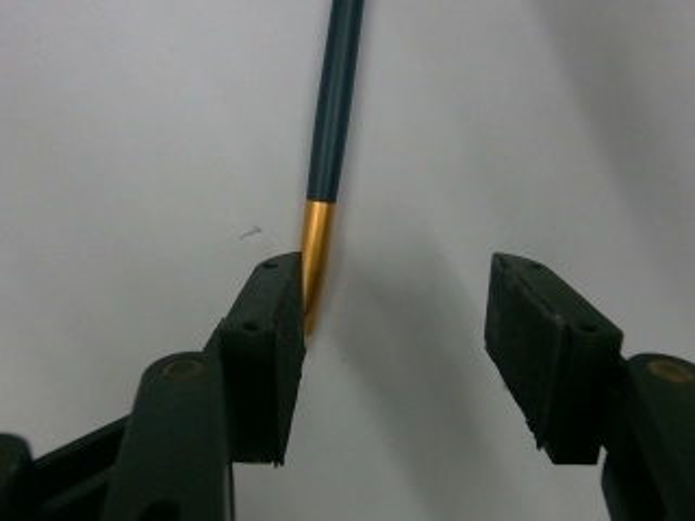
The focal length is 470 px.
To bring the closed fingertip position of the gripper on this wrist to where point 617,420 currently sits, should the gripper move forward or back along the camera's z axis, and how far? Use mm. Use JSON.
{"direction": "back", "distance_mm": 46}

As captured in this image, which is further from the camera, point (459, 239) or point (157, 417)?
point (459, 239)

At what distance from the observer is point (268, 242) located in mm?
124

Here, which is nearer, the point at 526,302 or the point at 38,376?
the point at 526,302

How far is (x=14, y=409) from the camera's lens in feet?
0.443

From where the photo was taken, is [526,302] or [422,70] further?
[422,70]

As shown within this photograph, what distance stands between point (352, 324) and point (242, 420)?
5.9 centimetres

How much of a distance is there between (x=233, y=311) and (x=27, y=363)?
0.094 meters

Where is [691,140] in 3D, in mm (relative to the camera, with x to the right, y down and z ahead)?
(87, -30, 116)

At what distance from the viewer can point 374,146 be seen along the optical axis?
0.119 meters

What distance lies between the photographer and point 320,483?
0.137 metres

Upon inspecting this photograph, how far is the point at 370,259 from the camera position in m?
0.124

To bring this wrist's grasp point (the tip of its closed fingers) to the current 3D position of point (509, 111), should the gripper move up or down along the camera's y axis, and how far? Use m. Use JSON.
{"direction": "up", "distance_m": 0.043}

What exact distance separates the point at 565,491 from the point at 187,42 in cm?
15.9

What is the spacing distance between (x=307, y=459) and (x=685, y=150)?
0.130m

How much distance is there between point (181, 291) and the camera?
127 millimetres

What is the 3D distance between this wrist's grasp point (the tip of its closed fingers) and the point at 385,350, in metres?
0.024

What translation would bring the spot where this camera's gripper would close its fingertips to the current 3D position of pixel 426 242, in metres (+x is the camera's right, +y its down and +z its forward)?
(0.010, -0.011, 0.011)

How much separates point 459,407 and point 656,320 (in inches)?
2.29

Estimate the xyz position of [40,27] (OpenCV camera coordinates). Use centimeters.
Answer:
(-7.5, -5.7, 11.6)

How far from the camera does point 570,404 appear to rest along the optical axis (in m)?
0.070

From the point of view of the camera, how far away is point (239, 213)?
123mm

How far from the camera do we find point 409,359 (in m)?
0.129

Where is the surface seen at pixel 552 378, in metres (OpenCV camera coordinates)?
(0.031, 0.018, 0.071)

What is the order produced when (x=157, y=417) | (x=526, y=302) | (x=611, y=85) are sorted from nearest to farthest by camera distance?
(x=157, y=417) < (x=526, y=302) < (x=611, y=85)

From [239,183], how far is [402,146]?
0.139 feet

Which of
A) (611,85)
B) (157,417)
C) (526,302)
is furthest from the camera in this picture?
(611,85)
